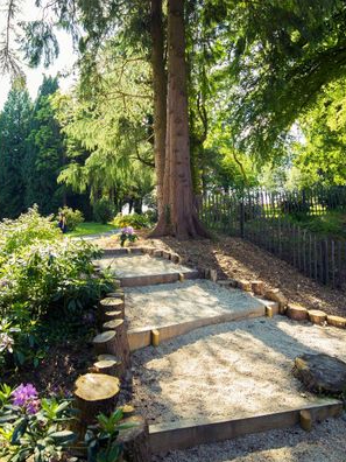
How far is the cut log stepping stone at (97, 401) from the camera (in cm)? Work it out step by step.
Opposite edges: (82, 374), (82, 432)
Physical span ≈ 33.1 cm
Span in pixels = 432 - 374 = 58 px
Focal length ≈ 400 px
Depth = focal length × physical span / span in pixels = 400 × 33.1 / 58 = 228.3 cm
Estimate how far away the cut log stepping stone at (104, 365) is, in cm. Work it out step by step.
Opposite edges: (93, 363), (122, 369)
Physical span ≈ 21.3 cm
Span in pixels = √((122 - 93)² + (369 - 363)²) = 30 px
Depth = focal length × physical span / span in pixels = 400 × 21.3 / 30 = 284.0 cm
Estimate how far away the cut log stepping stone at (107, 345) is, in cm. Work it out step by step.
Opposite edges: (92, 343), (118, 343)
Physical span ≈ 21.0 cm
Span in pixels = 118 - 92 = 26 px
Depth = focal length × physical span / span in pixels = 400 × 21.0 / 26 = 323.1 cm
